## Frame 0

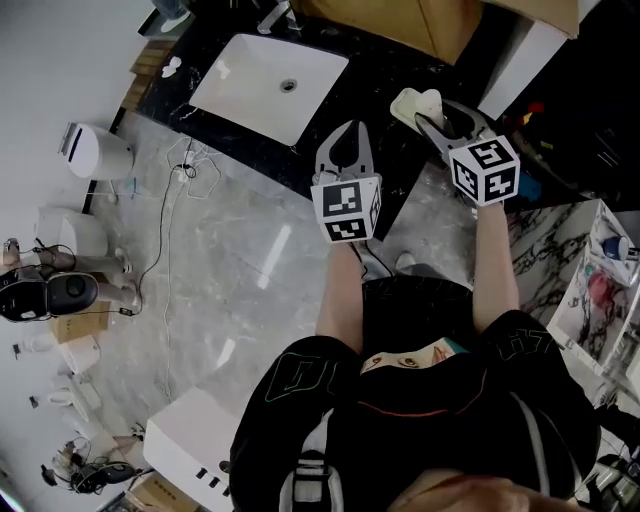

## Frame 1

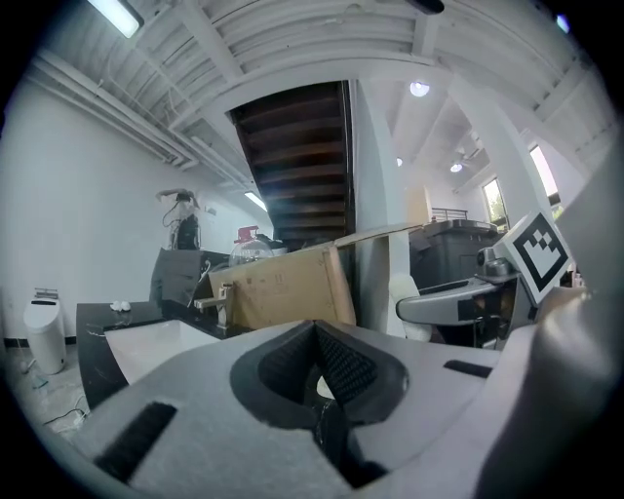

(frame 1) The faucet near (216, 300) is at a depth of 0.42 metres.
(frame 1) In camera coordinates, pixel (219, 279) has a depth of 0.53 metres.
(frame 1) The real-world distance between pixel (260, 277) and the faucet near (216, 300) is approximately 0.17 metres.
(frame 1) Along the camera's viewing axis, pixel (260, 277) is 0.47 metres out.
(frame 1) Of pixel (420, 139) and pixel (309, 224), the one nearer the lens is pixel (309, 224).
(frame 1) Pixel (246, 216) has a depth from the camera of 3.80 metres.
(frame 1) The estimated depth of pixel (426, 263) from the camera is 0.67 metres.
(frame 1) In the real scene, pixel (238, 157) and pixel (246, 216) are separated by 1.95 metres, point to point.
